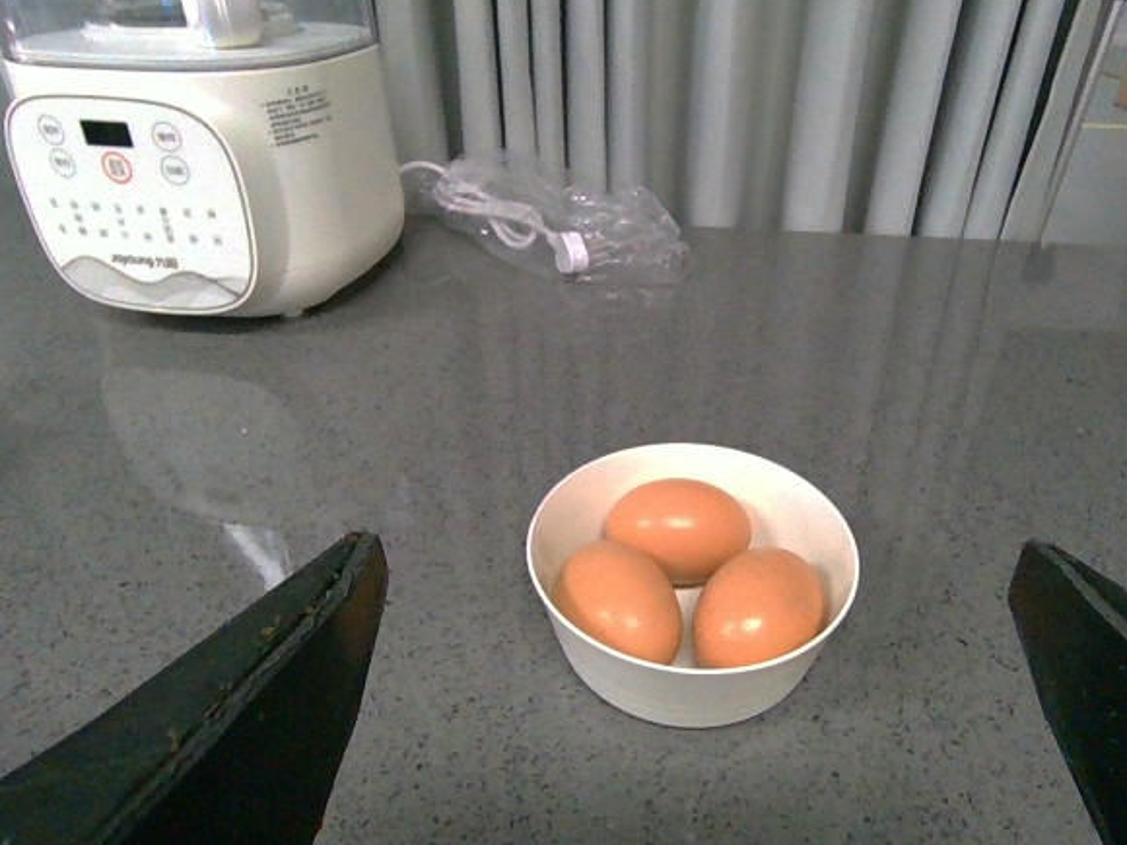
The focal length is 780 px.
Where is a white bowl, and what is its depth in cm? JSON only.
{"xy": [694, 692], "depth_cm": 24.4}
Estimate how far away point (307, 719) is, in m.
0.081
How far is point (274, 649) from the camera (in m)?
0.074
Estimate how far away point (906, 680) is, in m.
0.283
